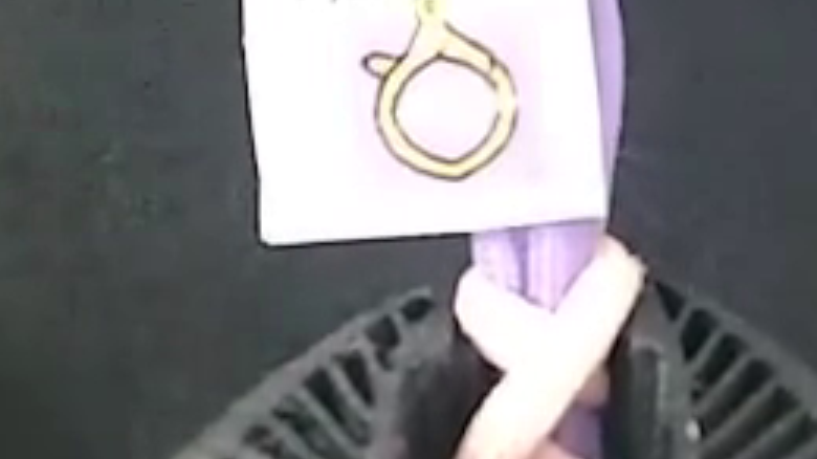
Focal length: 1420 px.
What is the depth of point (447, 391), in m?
0.125
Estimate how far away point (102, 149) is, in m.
0.355
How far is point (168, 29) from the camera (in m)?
0.367
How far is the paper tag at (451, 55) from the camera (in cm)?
13.5
